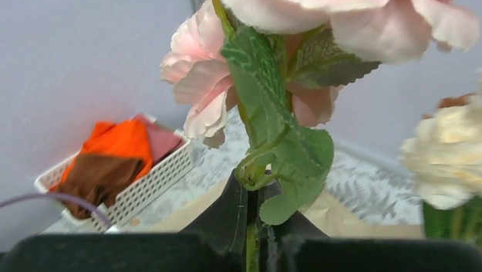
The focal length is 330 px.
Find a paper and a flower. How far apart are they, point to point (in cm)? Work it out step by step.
Paper: at (328, 214), depth: about 67.2 cm
Flower: at (467, 152), depth: about 18.6 cm
Gap in the image plane: about 15.0 cm
Depth gap = 67.2 - 18.6 = 48.6 cm
Straight-line distance = sqrt(gap in the image plane^2 + depth gap^2) = sqrt(15.0^2 + 48.6^2) = 50.9 cm
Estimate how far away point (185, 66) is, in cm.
11.4
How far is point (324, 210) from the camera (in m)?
0.684
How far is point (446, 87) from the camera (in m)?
0.605
